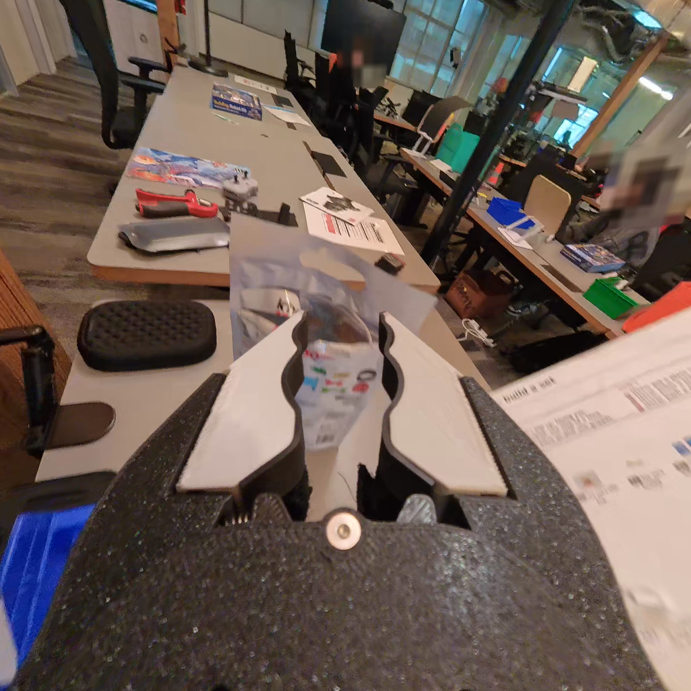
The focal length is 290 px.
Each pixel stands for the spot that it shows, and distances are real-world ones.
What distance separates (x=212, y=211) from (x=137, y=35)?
5.518 metres

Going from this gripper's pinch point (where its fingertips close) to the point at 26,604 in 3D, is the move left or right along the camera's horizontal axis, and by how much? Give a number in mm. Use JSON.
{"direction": "left", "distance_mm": 245}

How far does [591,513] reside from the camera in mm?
252

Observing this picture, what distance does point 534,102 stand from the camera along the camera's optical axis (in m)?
1.641

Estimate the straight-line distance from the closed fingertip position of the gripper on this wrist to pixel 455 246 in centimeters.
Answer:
337.4

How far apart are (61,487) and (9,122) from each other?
3780 mm

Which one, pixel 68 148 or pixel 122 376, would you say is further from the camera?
pixel 68 148

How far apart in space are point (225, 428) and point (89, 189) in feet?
9.612

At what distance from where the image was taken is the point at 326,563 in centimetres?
4.7

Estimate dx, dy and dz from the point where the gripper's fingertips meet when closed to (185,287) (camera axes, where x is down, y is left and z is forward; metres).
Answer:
(-0.107, 0.335, 0.454)

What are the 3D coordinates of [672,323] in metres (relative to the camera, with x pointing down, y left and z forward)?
(-0.022, -0.321, 0.285)

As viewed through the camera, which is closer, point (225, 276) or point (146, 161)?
point (225, 276)

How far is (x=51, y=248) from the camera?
5.293 ft

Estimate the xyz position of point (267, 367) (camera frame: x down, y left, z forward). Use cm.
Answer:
(0.7, 2.6, 9.6)

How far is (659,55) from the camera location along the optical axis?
16.235ft

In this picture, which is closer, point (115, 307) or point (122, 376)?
point (122, 376)

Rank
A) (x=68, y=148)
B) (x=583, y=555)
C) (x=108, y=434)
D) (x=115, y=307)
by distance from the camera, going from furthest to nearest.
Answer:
(x=68, y=148)
(x=115, y=307)
(x=108, y=434)
(x=583, y=555)

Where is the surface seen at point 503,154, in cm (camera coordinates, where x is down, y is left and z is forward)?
(-287.7, -238.8, 437.7)

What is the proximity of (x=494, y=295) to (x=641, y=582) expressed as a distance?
7.277 ft

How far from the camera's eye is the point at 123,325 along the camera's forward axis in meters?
0.452

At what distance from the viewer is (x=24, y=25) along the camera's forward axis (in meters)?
3.025

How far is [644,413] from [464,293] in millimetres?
2156

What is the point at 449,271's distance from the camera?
2654 mm

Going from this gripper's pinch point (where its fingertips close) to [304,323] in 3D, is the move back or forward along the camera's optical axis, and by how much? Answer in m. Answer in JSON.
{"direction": "back", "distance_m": 0.026}

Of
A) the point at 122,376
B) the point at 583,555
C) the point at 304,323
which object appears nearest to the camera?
the point at 583,555

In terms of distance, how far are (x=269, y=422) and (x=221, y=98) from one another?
179.7cm

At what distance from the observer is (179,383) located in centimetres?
45.8
